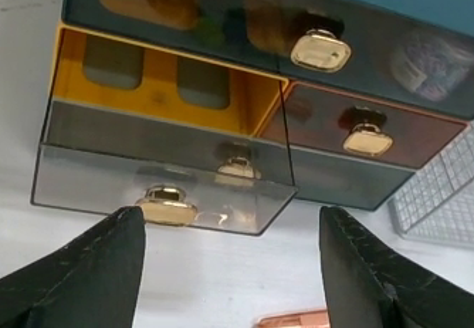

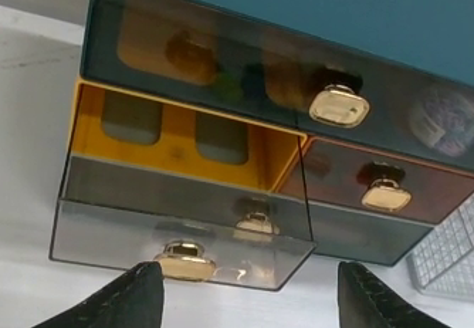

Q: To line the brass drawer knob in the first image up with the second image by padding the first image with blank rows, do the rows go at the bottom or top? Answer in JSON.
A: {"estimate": "top"}
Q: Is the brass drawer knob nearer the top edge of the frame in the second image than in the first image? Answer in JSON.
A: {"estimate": "no"}
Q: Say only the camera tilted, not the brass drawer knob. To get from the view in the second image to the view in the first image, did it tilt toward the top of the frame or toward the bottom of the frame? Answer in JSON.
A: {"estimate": "toward the bottom of the frame"}
